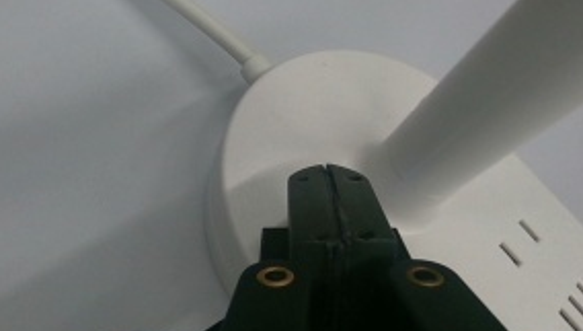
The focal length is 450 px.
[INFO] the surface at (267, 48) depth: 18.2 cm.
[INFO] the surface at (93, 38) or the surface at (473, 75) in front: The surface at (473, 75).
[INFO] relative depth the surface at (317, 173) wrt the surface at (411, 311): 4.6 cm.
[INFO] the surface at (11, 165) / the surface at (267, 48) distance: 10.2 cm.
[INFO] the surface at (11, 165) z distance from camera: 12.6 cm.
[INFO] the surface at (35, 72) range from camera: 14.2 cm.
